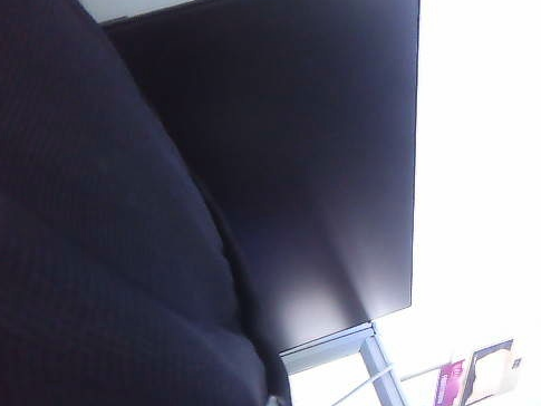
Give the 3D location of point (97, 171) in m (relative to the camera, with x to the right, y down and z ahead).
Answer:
(-0.044, -0.008, 0.134)

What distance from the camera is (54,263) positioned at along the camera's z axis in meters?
0.11

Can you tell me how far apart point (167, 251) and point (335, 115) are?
0.39 m

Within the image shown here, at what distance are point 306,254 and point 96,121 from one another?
0.52 metres

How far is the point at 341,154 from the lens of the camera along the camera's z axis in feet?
1.80

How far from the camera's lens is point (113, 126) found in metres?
0.14

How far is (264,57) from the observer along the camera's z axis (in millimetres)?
451

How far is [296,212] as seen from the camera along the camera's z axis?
1.948ft

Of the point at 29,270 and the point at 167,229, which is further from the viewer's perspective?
the point at 167,229

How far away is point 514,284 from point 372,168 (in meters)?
0.60

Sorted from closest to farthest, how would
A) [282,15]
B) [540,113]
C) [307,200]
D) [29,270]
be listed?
[29,270] < [282,15] < [307,200] < [540,113]

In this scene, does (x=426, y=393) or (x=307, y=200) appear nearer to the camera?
(x=307, y=200)

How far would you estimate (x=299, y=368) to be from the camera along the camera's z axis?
93.6 centimetres

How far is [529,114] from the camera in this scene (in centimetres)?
73.9

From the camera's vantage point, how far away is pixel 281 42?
0.45 m

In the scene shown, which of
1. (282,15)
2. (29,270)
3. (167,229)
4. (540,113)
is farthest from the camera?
(540,113)

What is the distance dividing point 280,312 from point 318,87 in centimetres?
35.4

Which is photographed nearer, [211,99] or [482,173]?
[211,99]

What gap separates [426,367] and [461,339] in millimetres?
102

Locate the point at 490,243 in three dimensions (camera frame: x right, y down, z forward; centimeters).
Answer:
(40.2, 7.4, 90.4)

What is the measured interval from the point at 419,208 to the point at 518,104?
21.5 centimetres

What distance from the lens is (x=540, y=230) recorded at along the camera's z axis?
909 millimetres

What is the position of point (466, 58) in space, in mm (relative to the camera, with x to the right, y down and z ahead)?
(259, -191, 660)
